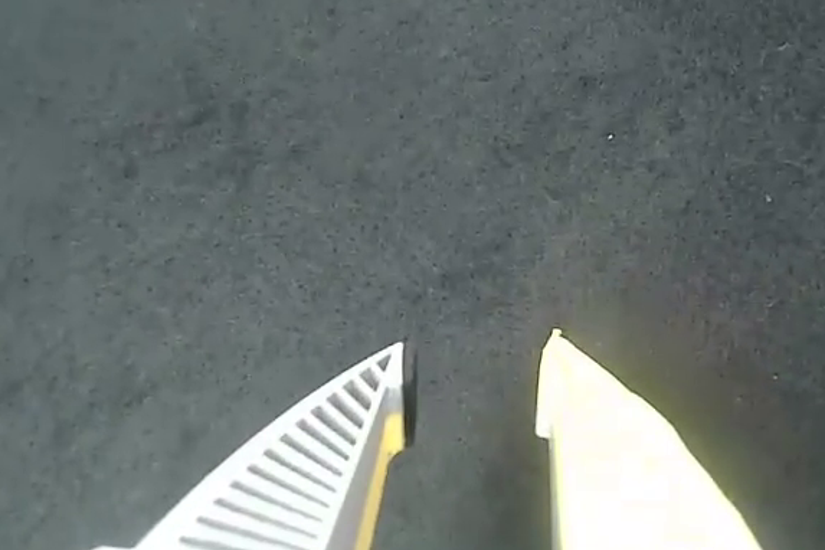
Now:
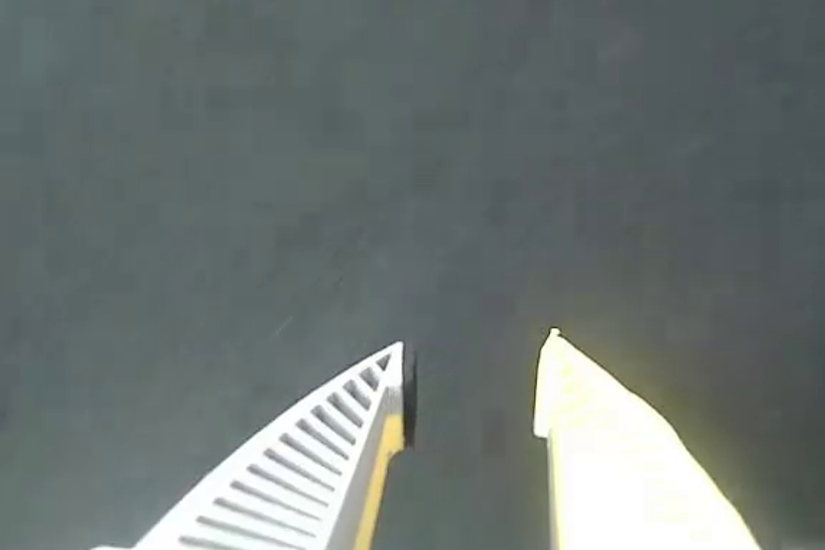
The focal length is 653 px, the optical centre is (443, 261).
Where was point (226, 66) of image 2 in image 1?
out of view
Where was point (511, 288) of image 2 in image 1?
[796, 213]
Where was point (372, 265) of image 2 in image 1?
[650, 138]
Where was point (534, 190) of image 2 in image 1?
out of view
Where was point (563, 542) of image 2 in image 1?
on the gripper
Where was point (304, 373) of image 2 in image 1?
[549, 228]
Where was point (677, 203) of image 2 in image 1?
out of view
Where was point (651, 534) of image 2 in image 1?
on the gripper
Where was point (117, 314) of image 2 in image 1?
[373, 103]
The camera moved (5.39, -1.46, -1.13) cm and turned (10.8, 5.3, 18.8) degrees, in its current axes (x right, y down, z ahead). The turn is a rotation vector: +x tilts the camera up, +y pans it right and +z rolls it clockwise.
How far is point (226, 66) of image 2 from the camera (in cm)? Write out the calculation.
Same point in image 1: out of view, so can't triangulate
Depth by eye ~ 22.9 cm
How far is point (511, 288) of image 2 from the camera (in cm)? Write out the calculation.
Same point in image 1: (796, 213)
Lens distortion: small
Corrected for the turn = (796, 213) rotated by (-10.8, -5.3, -18.8) degrees = (706, 238)
Disparity in x = 706 - 511 = 195 px
Pixels from centre = 706 - 443 = 263 px
Depth = (focal length * move right - pixels from centre * move ahead) / disparity = (653 * 5.39 - 263 * (-1.13)) / 195 = (3519.67 - (-297.19)) / 195 = 3816.86 / 195 = 19.6 cm
